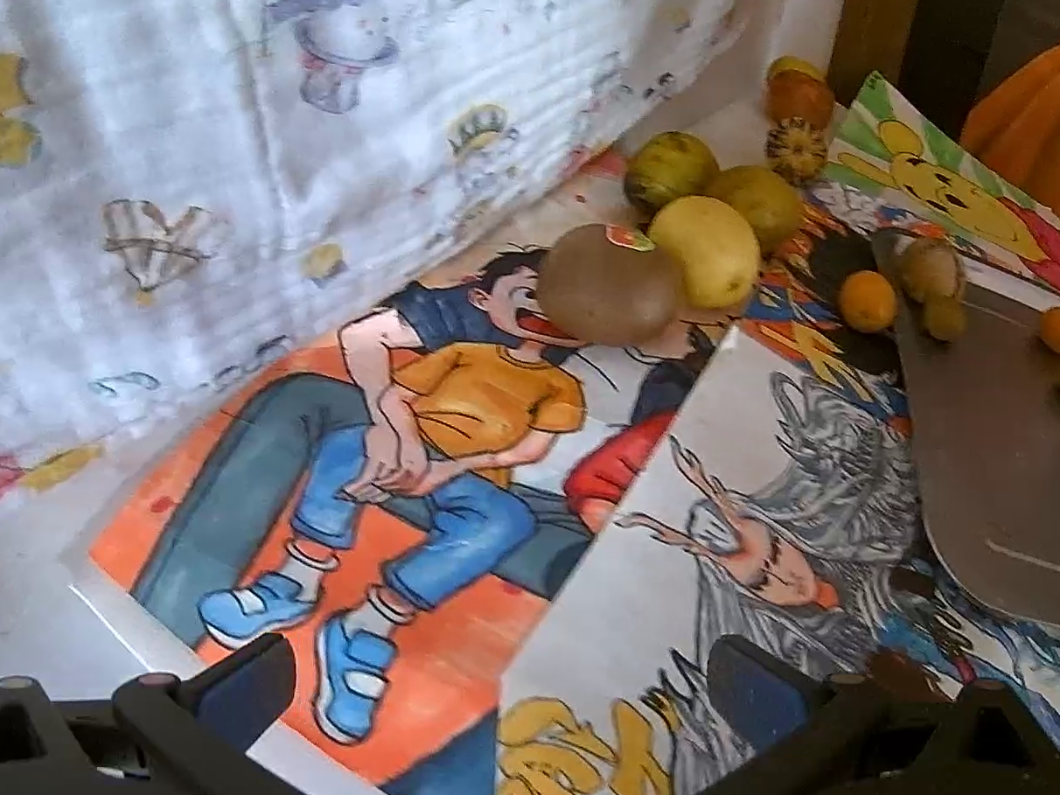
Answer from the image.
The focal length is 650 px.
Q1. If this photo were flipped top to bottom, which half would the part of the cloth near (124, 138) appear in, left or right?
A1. left

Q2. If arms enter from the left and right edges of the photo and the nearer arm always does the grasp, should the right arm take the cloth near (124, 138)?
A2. no

